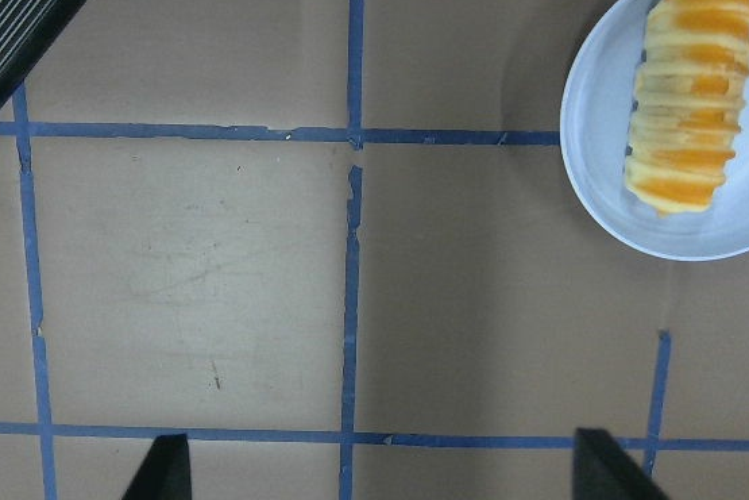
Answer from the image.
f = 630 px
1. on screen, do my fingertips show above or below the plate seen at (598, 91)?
below
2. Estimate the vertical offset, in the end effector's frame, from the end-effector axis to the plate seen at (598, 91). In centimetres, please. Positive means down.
-11.5
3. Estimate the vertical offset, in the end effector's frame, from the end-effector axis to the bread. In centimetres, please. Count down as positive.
-12.0
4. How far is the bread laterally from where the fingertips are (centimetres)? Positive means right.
+21.2
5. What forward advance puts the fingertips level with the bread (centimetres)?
24.5
